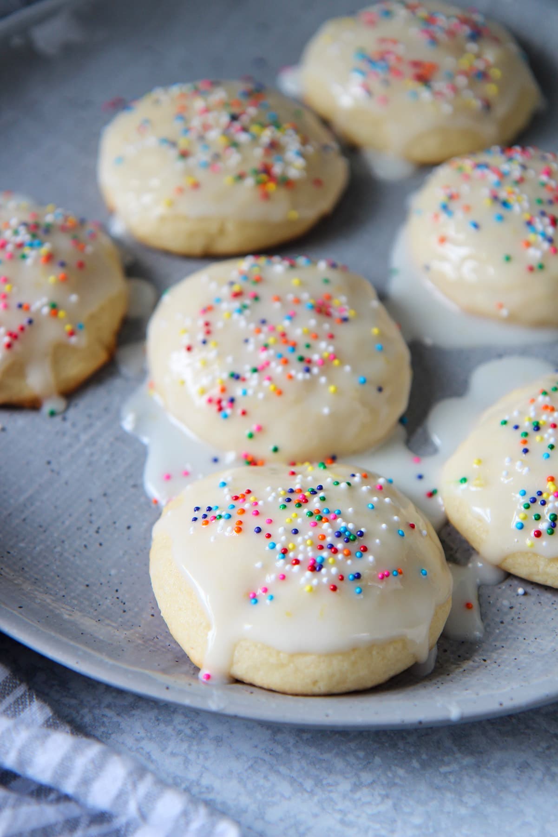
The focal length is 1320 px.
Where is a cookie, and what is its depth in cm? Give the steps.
Pixel: (298, 578)
Opposite edges: (151, 558), (449, 598)
Apparent size = √((449 − 151)² + (598 − 558)²) = 301 px
Actual size ≈ 6.4 cm
Distance from the camera = focal length × actual size / apparent size = 1320 × 6.4 / 301 = 28.1 cm
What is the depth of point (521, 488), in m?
0.30
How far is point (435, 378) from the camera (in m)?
0.34
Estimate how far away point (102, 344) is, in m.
0.35
